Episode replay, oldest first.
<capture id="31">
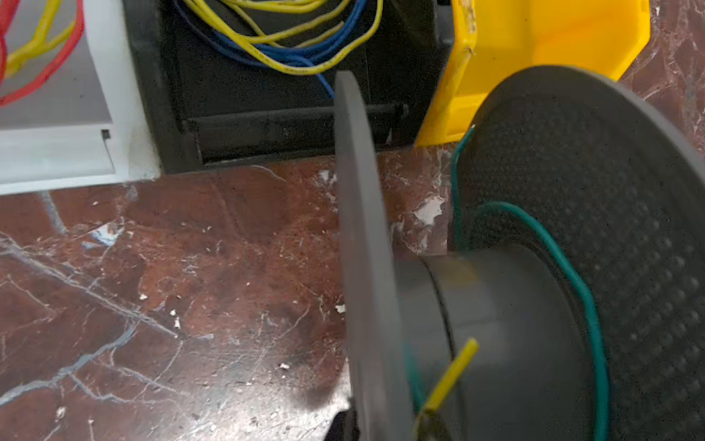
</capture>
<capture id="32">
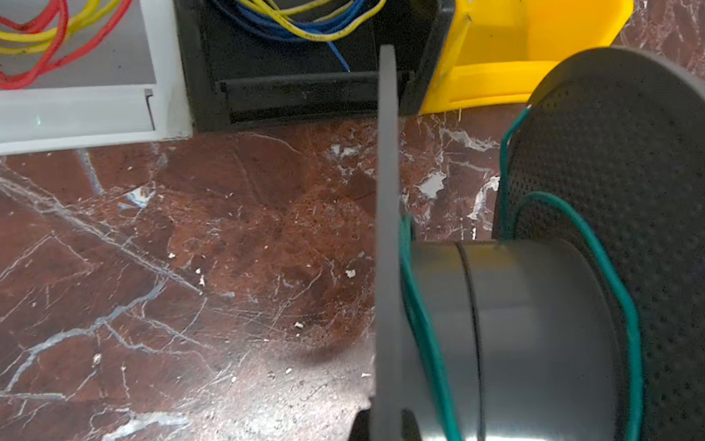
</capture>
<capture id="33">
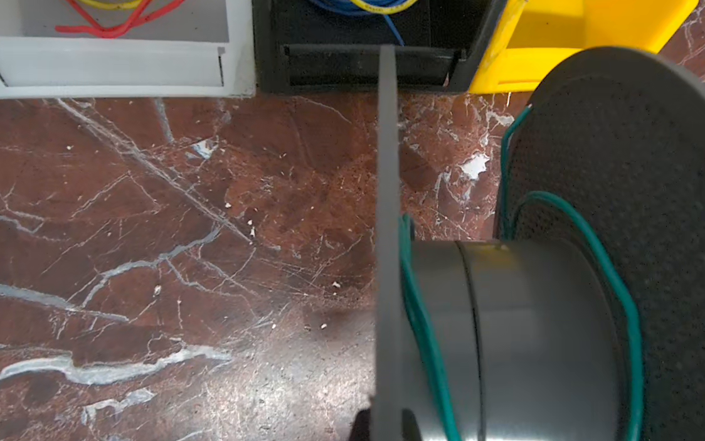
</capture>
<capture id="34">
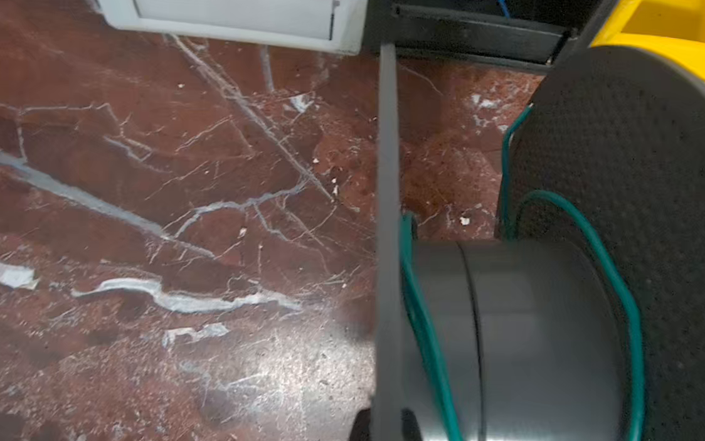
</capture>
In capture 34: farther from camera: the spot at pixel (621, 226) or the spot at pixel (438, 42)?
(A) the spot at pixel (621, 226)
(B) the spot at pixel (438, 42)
B

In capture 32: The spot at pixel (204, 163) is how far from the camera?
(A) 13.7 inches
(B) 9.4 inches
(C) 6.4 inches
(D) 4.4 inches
B

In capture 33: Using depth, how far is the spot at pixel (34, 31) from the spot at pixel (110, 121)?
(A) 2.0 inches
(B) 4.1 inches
A

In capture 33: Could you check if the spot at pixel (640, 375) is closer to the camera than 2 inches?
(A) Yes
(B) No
B

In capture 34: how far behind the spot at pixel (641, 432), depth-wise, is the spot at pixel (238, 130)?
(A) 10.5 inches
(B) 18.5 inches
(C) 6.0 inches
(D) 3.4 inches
C

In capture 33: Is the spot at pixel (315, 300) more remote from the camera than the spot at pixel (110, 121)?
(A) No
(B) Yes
B

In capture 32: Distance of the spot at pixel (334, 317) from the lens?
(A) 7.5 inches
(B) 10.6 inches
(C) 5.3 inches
B

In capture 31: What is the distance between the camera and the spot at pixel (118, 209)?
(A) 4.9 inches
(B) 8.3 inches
B

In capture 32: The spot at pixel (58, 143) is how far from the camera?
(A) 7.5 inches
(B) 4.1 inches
A

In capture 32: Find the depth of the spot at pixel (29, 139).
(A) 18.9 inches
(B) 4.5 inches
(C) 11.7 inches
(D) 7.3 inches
D

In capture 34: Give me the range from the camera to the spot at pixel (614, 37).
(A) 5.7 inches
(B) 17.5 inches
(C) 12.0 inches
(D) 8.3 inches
D

